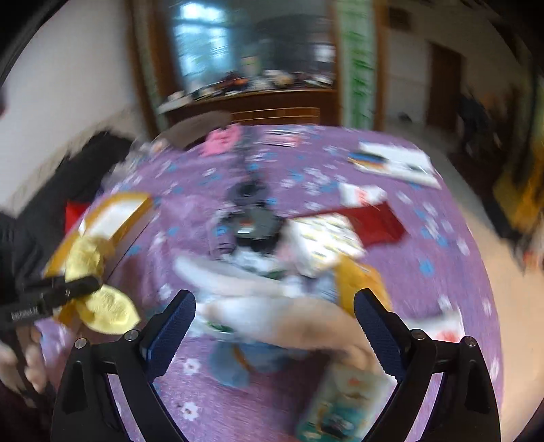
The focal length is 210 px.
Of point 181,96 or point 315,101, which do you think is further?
point 181,96

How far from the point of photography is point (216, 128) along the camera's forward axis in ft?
1.977

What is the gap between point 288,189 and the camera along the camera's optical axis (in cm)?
39.1

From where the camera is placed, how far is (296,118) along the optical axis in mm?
1052

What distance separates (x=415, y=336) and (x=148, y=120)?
1.918 metres

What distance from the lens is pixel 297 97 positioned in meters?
0.961

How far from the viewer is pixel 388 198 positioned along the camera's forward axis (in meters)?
0.349

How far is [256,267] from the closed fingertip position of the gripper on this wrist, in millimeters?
109

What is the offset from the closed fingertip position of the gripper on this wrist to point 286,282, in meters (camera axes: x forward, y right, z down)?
(0.091, 0.012, 0.015)

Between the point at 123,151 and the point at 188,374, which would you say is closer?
the point at 188,374

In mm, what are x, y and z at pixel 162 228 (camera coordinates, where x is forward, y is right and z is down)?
(342, -200, -10)

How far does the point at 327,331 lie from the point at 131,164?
4.465 ft

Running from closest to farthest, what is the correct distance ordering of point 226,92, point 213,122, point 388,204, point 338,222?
point 338,222, point 388,204, point 213,122, point 226,92

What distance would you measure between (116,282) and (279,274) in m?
0.266

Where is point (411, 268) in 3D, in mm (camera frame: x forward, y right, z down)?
(240, 188, 47)

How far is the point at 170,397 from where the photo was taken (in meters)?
0.151

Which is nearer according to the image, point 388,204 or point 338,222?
point 338,222

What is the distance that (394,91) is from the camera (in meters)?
2.676

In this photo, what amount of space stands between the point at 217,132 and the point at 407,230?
58.0cm

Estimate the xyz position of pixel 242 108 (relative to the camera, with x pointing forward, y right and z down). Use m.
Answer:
(1.056, -0.181, -0.724)

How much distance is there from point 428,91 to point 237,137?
166.00 inches

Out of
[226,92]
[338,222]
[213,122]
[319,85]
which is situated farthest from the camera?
[226,92]

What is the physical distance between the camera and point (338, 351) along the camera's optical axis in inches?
5.84

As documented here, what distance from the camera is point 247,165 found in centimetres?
47.6

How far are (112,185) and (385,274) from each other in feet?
4.133

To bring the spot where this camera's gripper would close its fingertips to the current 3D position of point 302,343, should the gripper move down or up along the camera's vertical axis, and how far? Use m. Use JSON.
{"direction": "down", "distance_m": 0.047}

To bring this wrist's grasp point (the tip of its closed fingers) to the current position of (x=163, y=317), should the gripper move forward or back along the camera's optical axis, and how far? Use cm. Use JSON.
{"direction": "back", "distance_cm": 5.0}
